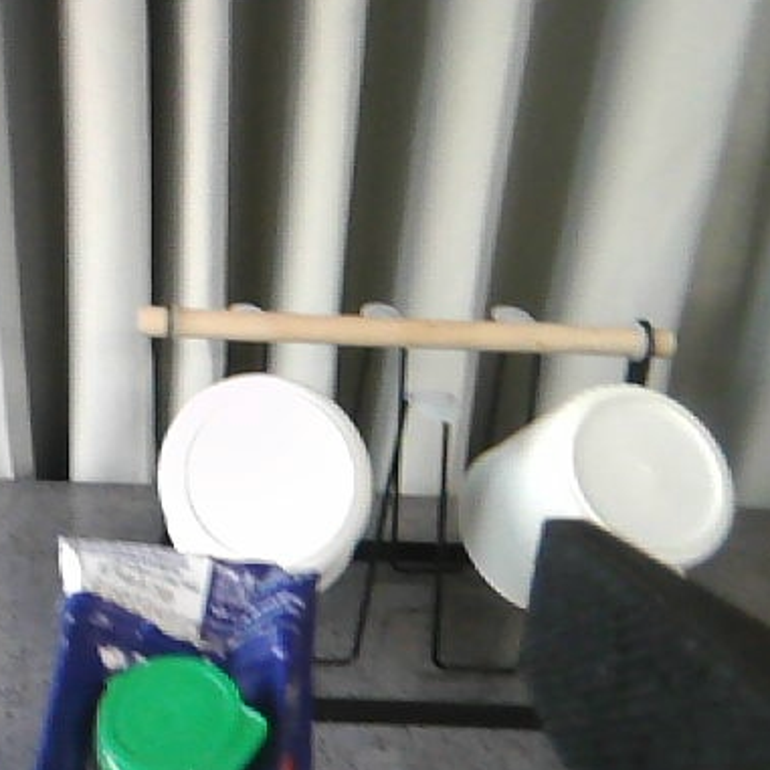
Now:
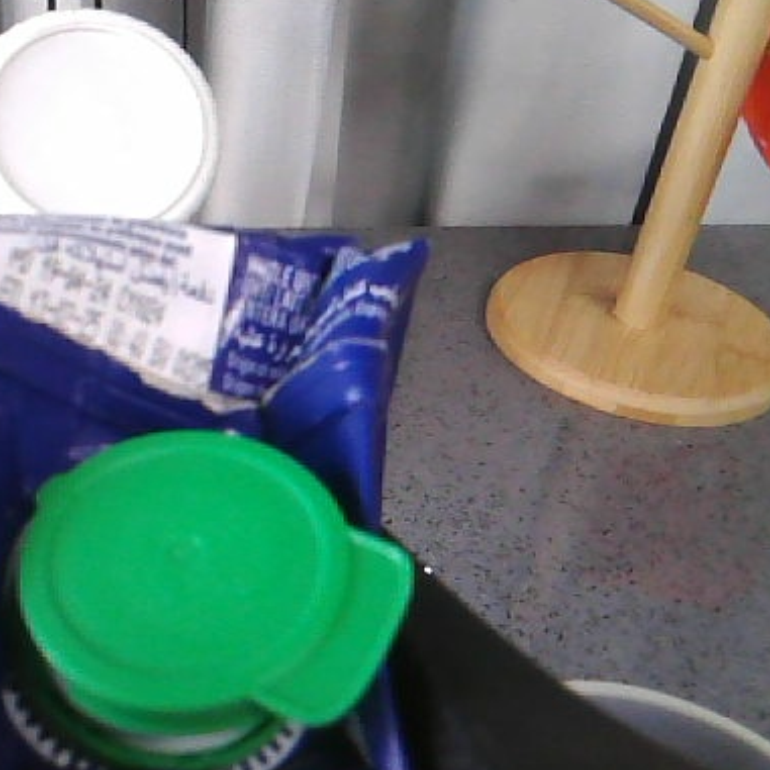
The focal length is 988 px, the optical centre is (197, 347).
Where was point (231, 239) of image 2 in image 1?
moved
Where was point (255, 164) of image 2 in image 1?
hidden
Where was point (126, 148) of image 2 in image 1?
[673, 486]
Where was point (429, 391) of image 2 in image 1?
out of view
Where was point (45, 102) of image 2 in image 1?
[612, 451]
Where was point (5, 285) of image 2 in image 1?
moved
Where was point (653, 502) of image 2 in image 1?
out of view
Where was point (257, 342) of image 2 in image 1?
moved
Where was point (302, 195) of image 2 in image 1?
hidden
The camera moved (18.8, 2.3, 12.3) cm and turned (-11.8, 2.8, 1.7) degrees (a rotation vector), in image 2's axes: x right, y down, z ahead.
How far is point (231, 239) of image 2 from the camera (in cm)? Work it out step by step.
In image 1: it moved, so can't triangulate
Depth ~ 9.7 cm
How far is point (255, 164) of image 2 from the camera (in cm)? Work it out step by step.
In image 1: hidden, so can't triangulate
Depth ~ 53.8 cm
